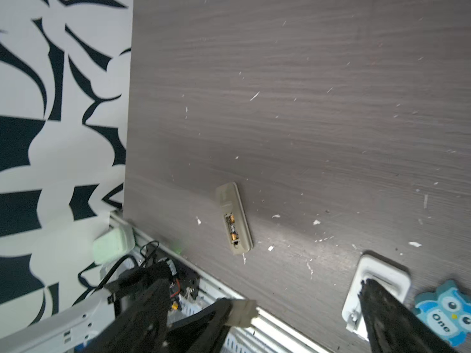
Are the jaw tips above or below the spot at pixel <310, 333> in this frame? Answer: above
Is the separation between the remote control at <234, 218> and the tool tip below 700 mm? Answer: yes
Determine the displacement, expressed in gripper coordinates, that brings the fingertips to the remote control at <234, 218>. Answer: left: 59 mm, down: 184 mm, forward: 271 mm
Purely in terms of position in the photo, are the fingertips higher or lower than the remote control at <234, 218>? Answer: lower
